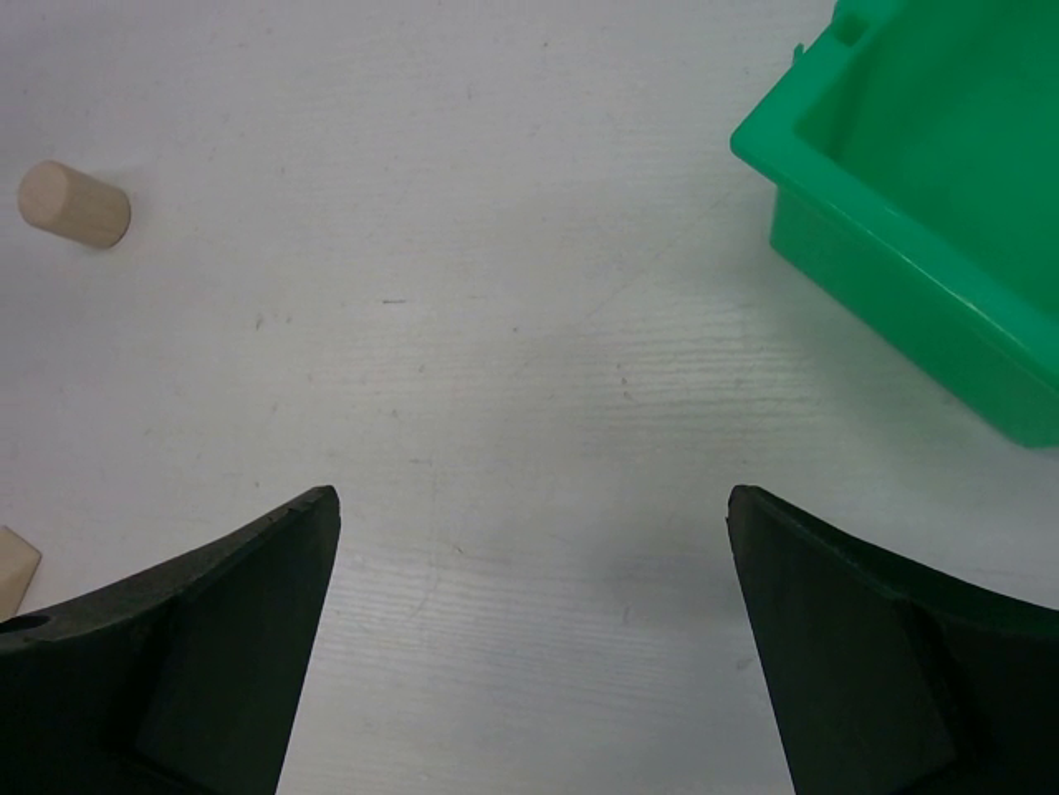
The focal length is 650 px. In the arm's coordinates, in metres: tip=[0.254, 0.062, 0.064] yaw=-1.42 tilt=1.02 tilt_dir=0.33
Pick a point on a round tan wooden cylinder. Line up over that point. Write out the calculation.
Round tan wooden cylinder: pixel (63, 202)
Where the gripper would land: (601, 486)
Offset right in the picture ≈ -0.216 m
Offset up in the picture ≈ 0.116 m
Picture right, in the arm's axes = (cos(yaw), sin(yaw)) = (cos(-1.42), sin(-1.42)) = (0.150, -0.989)
Picture up, in the arm's axes = (-sin(yaw), cos(yaw)) = (0.989, 0.150)
Move = offset right × picture right + offset up × picture up = -0.216 × (0.150, -0.989) + 0.116 × (0.989, 0.150) = (0.082, 0.231) m
New position = tip + move = (0.254, 0.062) + (0.082, 0.231) = (0.336, 0.293) m
Length of the move = √(0.082² + 0.231²) = 0.245 m
Lined up before the move (within 0.02 m)? 0.245 ≥ 0.02, so no
